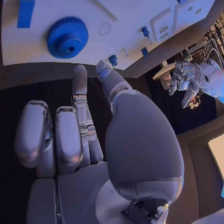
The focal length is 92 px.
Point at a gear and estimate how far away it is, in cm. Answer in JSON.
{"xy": [67, 37], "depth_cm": 9.7}
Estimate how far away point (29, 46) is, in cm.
8.9
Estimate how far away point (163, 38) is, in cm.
21.6
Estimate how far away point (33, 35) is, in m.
0.080
